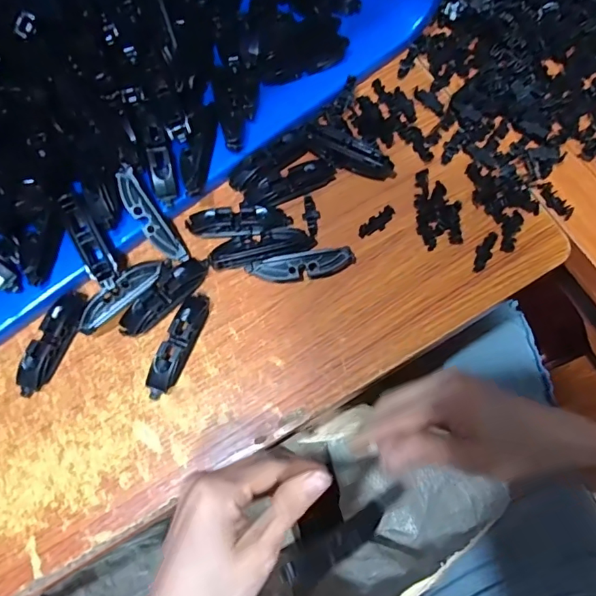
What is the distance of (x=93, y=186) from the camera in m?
0.370

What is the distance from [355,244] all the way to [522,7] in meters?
0.265

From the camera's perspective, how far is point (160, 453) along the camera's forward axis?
0.346 m

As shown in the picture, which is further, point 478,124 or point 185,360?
point 478,124

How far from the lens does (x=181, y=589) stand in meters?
0.237

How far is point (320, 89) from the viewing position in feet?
1.391

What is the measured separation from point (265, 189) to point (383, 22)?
0.191m

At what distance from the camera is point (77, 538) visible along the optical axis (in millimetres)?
329

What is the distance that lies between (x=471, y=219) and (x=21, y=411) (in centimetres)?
37.4

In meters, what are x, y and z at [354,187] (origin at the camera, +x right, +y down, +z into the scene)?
(0.048, -0.093, 0.412)

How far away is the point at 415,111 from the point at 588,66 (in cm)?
16.7

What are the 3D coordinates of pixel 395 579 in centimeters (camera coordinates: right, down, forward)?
(8.3, 24.0, 40.0)

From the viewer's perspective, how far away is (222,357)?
36.7 cm

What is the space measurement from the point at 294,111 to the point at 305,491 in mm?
307

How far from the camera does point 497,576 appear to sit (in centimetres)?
41.0

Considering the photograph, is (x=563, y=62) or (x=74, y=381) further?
(x=563, y=62)

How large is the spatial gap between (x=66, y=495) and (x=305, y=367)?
0.187m

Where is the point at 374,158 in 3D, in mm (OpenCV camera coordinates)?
(62, -112, 396)

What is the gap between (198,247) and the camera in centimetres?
40.1

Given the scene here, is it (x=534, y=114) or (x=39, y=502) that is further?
(x=534, y=114)

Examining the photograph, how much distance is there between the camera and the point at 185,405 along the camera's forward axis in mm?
357
